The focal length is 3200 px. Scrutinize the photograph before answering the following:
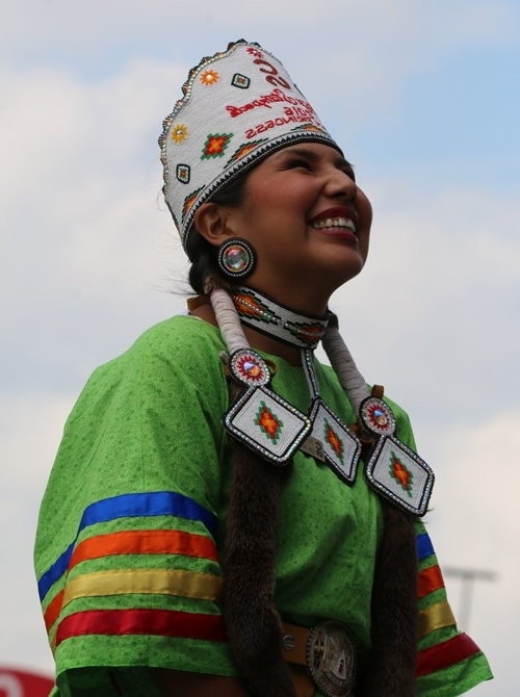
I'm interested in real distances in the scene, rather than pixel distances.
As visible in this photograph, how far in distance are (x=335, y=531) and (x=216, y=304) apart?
72cm

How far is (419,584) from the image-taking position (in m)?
7.43

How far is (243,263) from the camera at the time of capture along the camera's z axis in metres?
7.11

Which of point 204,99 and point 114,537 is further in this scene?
point 204,99

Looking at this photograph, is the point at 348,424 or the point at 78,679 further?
the point at 348,424

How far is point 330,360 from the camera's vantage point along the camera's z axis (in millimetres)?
7616

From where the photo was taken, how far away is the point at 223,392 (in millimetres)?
6719

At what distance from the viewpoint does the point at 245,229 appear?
7.14 metres

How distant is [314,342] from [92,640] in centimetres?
153

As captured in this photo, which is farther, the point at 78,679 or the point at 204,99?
the point at 204,99

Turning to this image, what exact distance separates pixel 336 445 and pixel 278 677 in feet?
3.10

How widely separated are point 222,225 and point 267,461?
3.15ft

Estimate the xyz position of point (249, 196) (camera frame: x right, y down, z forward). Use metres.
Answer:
(-0.02, -0.34, 7.19)

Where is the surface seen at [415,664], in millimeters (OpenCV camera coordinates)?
(337, 684, 6925)

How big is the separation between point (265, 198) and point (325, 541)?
94 centimetres

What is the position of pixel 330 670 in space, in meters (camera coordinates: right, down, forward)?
(0.15, 0.67, 6.61)

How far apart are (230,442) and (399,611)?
0.60 metres

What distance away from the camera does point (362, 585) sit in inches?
263

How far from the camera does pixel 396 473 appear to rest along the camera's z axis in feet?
23.7

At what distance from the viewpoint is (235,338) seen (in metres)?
6.87

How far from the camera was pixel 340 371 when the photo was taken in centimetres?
758
